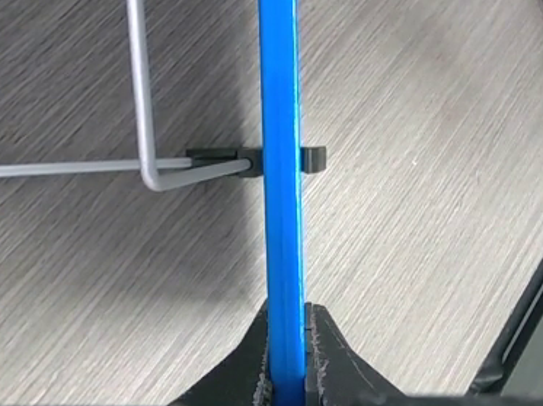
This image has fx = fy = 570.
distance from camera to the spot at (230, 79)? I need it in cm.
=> 30.4 centimeters
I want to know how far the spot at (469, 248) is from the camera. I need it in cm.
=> 42.4 centimeters
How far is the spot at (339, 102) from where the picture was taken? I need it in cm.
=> 34.5 centimeters
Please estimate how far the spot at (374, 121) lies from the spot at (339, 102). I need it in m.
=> 0.031 meters
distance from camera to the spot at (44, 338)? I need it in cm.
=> 25.8 centimeters
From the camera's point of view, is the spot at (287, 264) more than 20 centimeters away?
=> No
